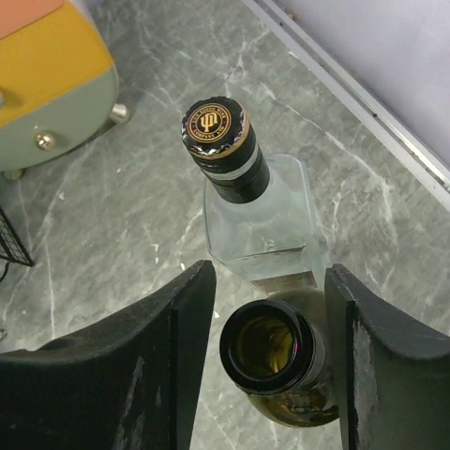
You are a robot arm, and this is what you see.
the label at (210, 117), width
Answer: 18mm
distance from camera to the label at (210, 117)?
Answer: 162mm
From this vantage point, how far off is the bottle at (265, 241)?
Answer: 235mm
